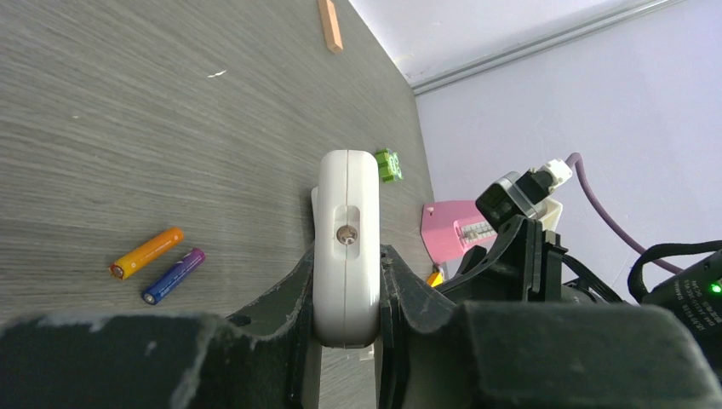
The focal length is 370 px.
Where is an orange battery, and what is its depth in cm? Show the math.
Position in the image: (163, 242)
Edges: (113, 275), (181, 230)
Apparent size = √((181 - 113)² + (275 - 230)²) = 82 px
Actual size ≈ 4.3 cm
Depth = focal length × actual size / apparent size = 370 × 4.3 / 82 = 19.4 cm
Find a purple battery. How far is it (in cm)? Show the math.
Position in the image: (161, 287)
Edges: (146, 301), (203, 251)
Apparent size = √((203 - 146)² + (301 - 251)²) = 76 px
Actual size ≈ 4.4 cm
Depth = focal length × actual size / apparent size = 370 × 4.4 / 76 = 21.4 cm
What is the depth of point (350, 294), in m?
0.094
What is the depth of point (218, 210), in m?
0.267
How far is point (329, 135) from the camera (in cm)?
46.1
